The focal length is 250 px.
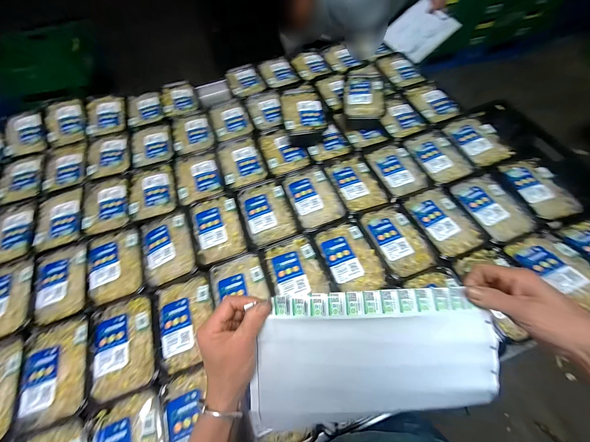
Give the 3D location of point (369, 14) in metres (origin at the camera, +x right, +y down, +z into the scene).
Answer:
(0.324, -0.894, 1.092)

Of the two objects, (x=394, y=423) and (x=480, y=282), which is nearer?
(x=480, y=282)

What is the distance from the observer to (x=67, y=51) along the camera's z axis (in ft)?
5.08

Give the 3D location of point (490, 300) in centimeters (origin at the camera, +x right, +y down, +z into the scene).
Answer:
(21.1, 8.5, 27.1)

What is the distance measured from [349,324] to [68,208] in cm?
75.1

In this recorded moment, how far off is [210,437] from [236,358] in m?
0.09

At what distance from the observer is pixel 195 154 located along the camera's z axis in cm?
72.7

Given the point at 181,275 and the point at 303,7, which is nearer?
the point at 181,275

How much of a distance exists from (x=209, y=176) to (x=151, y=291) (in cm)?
31.4

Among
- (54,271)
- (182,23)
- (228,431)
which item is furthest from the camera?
(182,23)

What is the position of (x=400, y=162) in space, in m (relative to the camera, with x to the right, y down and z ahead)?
(0.275, -0.152, 0.660)

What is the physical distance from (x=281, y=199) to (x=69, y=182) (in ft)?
1.92

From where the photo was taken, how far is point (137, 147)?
744 millimetres

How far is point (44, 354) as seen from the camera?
1.585 feet

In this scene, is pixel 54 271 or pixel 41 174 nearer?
pixel 54 271

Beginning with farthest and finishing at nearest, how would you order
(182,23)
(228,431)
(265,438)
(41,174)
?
(182,23)
(41,174)
(265,438)
(228,431)

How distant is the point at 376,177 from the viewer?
2.132ft

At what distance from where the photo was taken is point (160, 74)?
1759 millimetres

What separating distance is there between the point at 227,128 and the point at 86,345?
0.62m

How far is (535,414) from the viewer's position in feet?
3.42

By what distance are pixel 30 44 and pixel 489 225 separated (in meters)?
2.48

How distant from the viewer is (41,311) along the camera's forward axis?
1.748 ft

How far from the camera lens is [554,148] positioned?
0.95 meters
